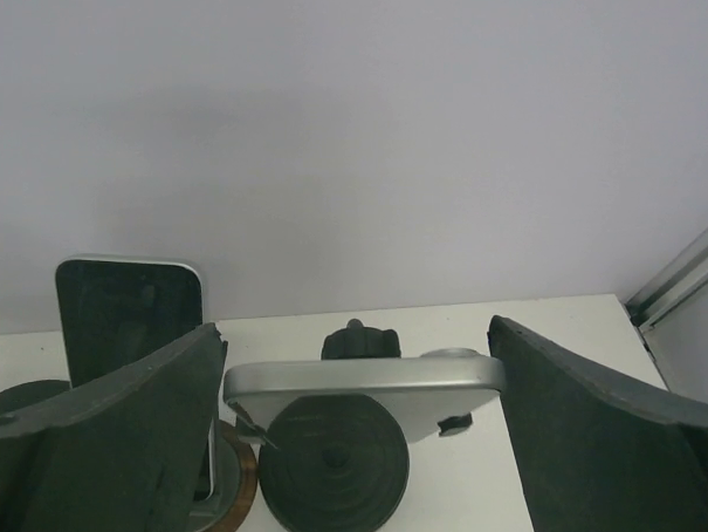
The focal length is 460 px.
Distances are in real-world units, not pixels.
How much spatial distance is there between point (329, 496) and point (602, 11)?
1.096ft

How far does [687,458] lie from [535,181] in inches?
11.31

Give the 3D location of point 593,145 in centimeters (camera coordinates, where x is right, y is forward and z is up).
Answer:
(15.9, 30.0, 7.9)

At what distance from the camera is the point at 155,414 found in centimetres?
9.9

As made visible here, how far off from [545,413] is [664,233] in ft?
1.208

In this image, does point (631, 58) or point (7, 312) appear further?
point (7, 312)

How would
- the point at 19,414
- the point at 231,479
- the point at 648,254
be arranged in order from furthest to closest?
the point at 648,254, the point at 231,479, the point at 19,414

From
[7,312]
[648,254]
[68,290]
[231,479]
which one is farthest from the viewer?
[648,254]

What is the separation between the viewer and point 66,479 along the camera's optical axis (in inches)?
2.73

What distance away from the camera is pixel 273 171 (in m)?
0.286

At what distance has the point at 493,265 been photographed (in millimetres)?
396

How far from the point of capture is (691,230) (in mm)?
392

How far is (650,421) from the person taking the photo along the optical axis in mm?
68

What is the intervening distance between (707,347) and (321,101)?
0.421 metres

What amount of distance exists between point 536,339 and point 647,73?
22.8 cm

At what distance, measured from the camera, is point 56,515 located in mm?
67

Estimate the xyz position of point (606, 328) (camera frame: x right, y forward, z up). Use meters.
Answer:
(0.246, 0.437, -0.061)

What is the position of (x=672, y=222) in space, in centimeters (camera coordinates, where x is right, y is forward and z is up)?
(26.9, 37.9, 3.7)

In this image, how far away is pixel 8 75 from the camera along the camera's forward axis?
0.724 feet

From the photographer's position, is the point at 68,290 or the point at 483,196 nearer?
the point at 68,290

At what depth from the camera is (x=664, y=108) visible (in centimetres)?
28.3

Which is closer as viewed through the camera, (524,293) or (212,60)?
(212,60)

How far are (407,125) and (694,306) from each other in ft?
1.168
